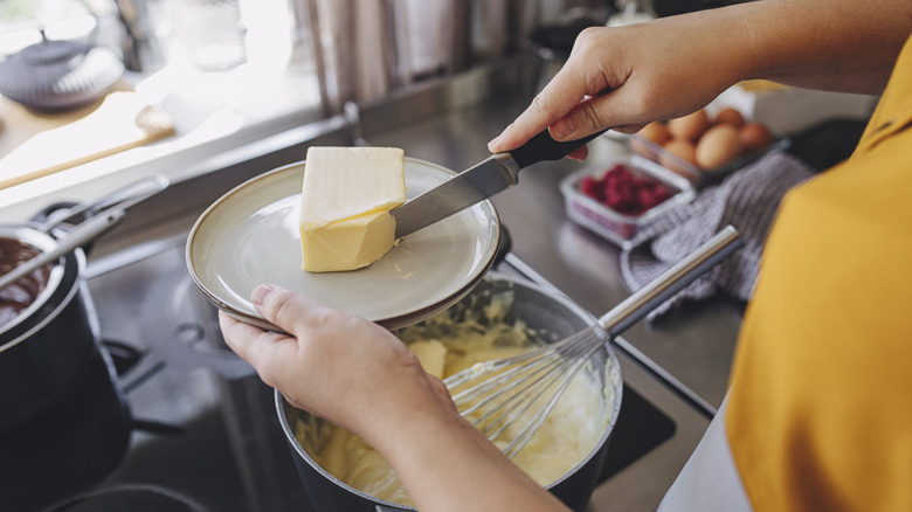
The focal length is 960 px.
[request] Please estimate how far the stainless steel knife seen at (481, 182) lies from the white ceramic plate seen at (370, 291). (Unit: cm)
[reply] 9.7 centimetres
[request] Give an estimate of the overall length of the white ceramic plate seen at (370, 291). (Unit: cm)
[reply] 19.3 centimetres
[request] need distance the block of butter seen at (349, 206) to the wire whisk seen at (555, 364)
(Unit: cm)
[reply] 20.5 centimetres
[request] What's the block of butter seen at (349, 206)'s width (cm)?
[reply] 6.1 centimetres
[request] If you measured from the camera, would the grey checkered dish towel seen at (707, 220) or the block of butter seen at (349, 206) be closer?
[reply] the block of butter
